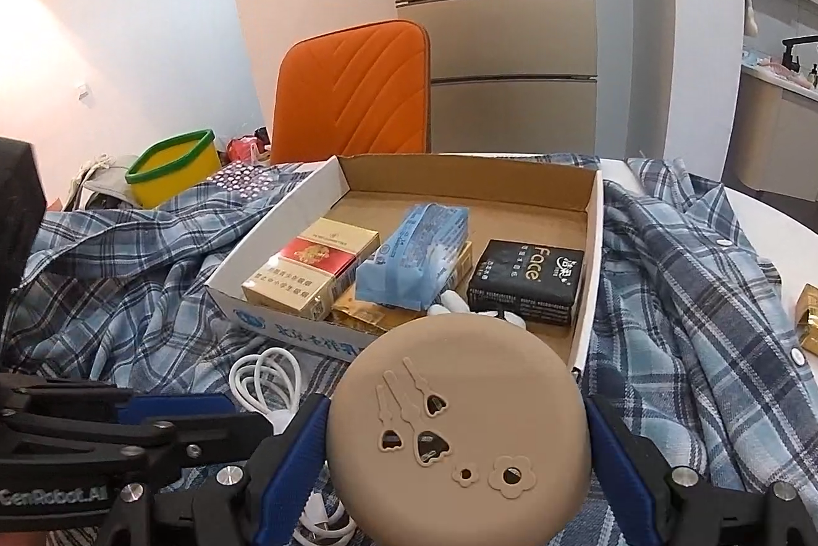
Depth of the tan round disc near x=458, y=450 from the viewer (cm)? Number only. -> 9.8
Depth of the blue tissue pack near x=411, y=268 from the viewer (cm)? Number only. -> 19.0
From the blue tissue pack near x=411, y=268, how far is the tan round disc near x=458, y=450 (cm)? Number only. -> 11.0
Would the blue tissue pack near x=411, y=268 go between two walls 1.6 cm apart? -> Nope.
